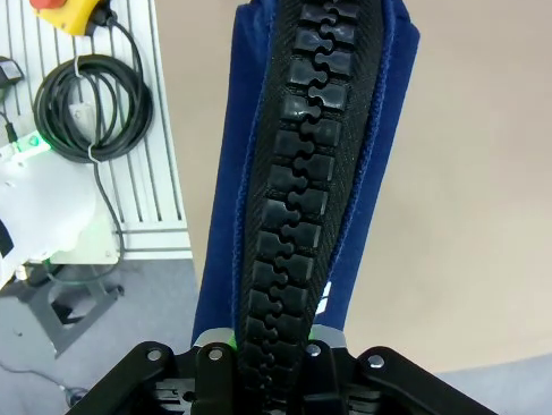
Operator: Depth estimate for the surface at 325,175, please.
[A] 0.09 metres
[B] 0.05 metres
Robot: A
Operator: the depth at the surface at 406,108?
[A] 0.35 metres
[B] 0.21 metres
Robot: A
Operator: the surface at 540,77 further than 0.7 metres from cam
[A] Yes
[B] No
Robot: B
